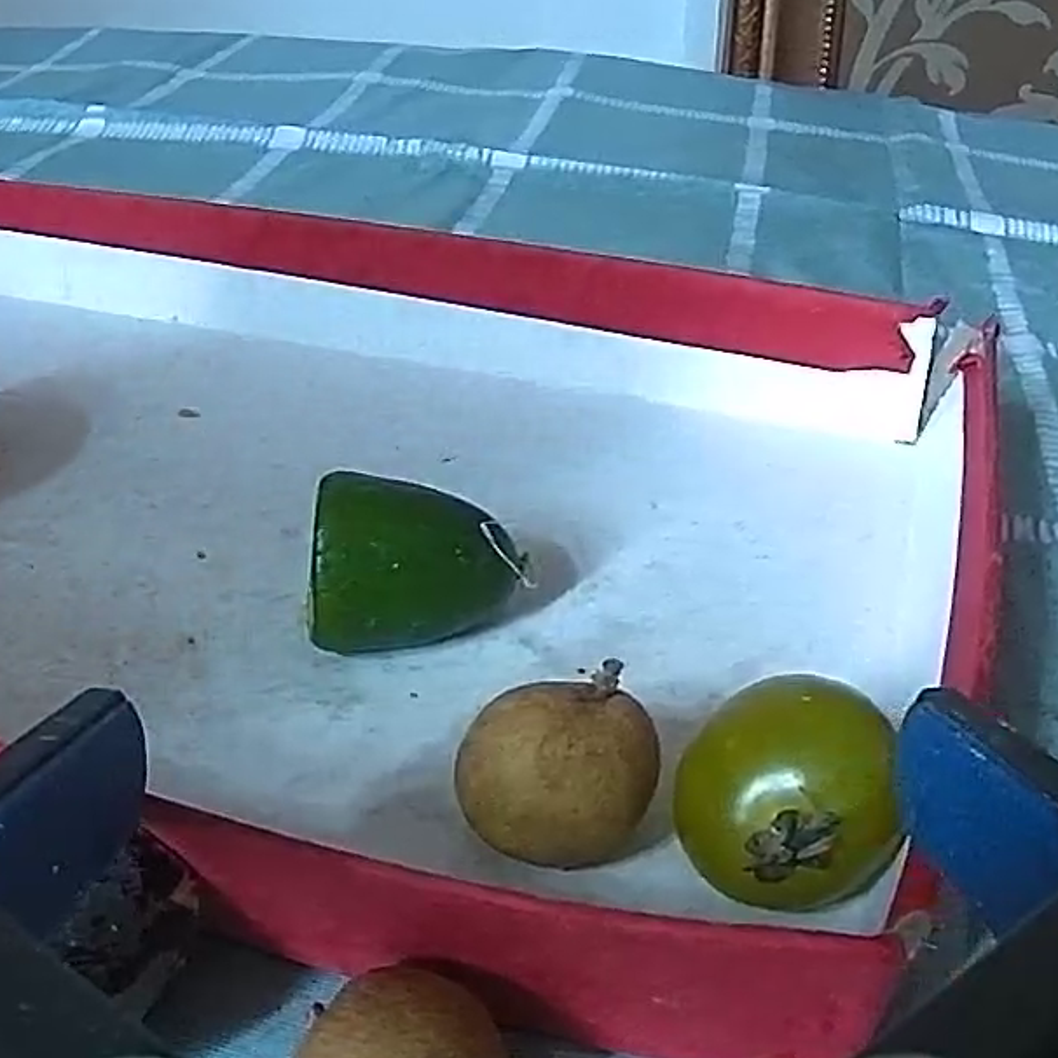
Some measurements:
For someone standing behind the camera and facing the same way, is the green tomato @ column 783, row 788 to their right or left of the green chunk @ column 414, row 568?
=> Right.
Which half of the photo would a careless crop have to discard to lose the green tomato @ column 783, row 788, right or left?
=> Right.
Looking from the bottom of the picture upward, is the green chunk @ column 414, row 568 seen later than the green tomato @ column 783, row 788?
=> Yes.
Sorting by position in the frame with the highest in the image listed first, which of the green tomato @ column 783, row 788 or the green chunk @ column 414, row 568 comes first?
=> The green chunk.
